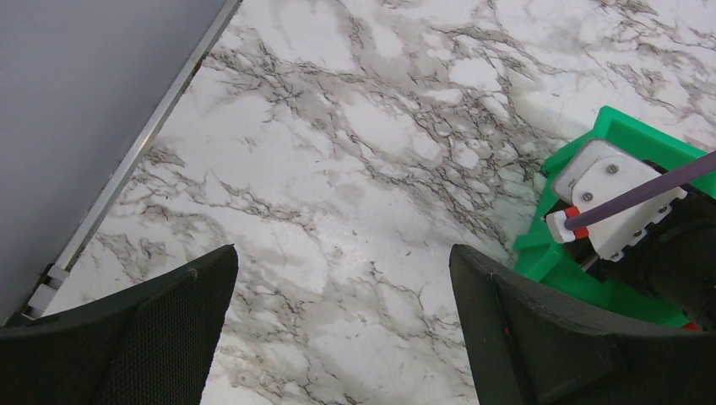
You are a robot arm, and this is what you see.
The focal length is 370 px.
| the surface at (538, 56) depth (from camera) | 16.1 in. |
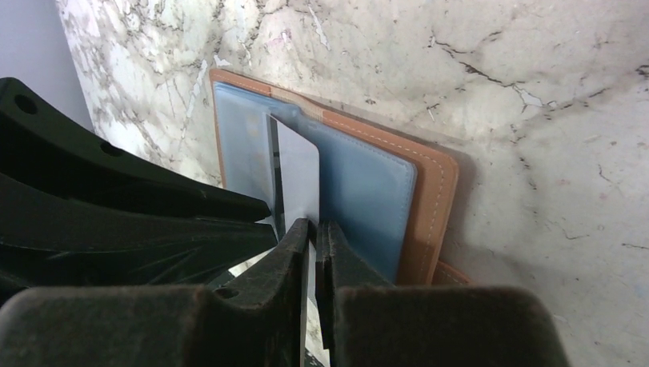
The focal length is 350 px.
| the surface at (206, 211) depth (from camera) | 6.7 in. |
